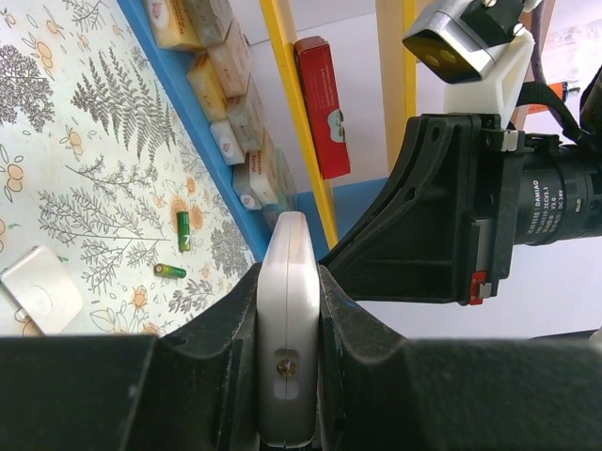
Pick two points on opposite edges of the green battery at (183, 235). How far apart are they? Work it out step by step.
Physical size ≈ 4.2 cm
Opposite edges: (182, 211), (185, 250)
Size in the image = √((185 - 182)² + (250 - 211)²) = 39 px
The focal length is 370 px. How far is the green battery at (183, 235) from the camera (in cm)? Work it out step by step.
Depth = focal length · physical size / size in the image = 370 · 4.2 / 39 = 39.8 cm
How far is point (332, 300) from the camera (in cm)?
10.3
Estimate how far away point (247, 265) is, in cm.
60.2
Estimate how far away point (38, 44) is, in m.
0.24
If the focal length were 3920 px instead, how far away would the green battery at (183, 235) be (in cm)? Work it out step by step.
Depth = focal length · physical size / size in the image = 3920 · 4.2 / 39 = 422.2 cm
